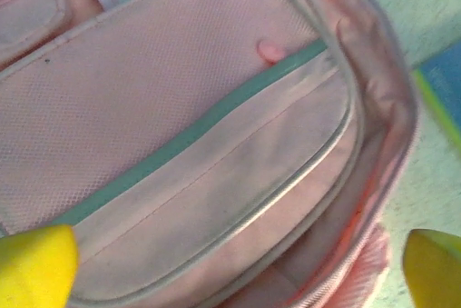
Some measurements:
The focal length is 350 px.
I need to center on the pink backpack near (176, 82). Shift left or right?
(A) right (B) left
(B)
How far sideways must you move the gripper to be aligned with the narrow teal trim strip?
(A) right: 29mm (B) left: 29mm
(A)
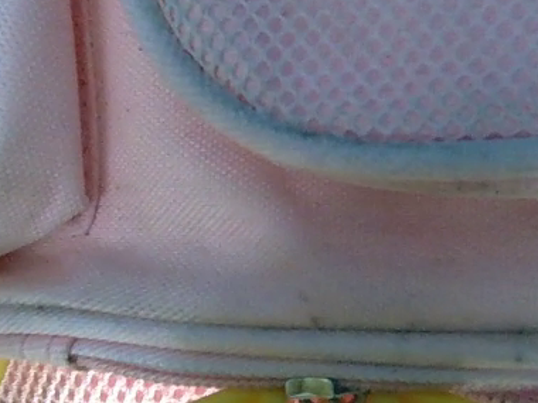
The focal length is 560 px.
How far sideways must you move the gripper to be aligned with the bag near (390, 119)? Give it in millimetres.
right: 6mm
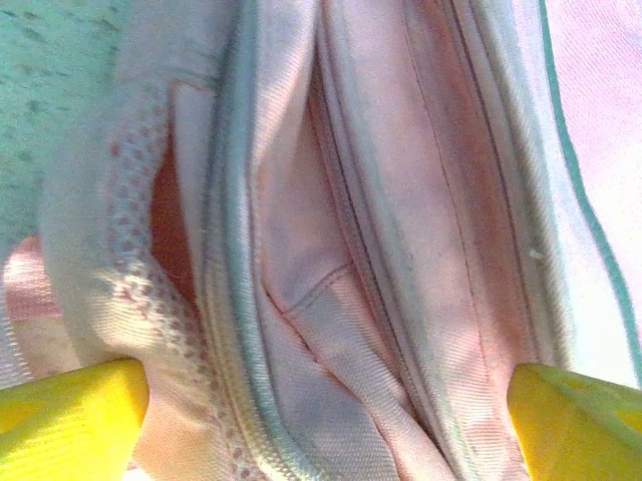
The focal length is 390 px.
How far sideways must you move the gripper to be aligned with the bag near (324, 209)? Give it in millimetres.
left: 1mm
